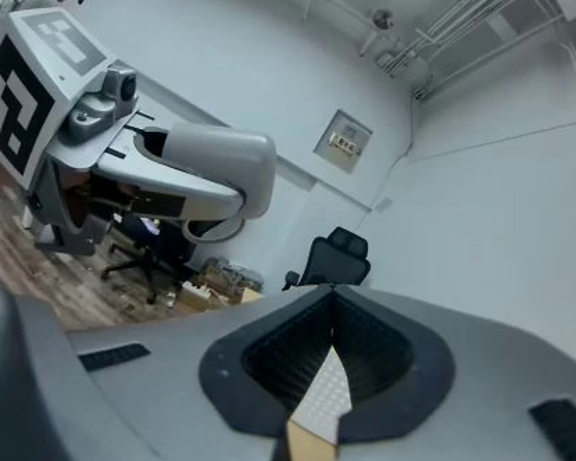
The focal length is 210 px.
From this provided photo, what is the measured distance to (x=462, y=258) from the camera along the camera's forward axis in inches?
38.80

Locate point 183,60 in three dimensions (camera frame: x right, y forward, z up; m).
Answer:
(-1.140, 1.614, 1.615)

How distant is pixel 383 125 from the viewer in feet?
6.37

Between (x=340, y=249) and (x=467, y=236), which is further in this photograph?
(x=340, y=249)

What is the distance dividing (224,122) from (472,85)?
8.050ft

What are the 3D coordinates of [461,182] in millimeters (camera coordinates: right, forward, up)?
(1232, 1151, 295)

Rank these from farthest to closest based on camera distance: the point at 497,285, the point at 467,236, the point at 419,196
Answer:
the point at 419,196 → the point at 467,236 → the point at 497,285

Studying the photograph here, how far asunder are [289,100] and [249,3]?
4.377 ft

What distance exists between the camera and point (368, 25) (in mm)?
1328

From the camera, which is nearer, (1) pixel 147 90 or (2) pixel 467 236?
(2) pixel 467 236

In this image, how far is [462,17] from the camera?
2.376 feet

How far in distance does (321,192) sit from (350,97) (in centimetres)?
108.3

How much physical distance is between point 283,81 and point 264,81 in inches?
7.76

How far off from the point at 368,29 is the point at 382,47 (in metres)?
0.26

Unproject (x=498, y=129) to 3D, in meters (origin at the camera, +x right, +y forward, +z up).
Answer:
(1.442, 0.874, 0.631)

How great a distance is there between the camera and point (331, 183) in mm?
2026

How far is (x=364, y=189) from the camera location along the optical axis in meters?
2.07

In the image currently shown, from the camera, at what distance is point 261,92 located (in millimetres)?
1773

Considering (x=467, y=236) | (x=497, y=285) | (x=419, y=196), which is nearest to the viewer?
(x=497, y=285)

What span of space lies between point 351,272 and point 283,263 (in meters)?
0.72

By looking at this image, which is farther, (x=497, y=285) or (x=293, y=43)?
(x=293, y=43)

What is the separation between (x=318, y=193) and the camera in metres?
2.06

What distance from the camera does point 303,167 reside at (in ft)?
6.46
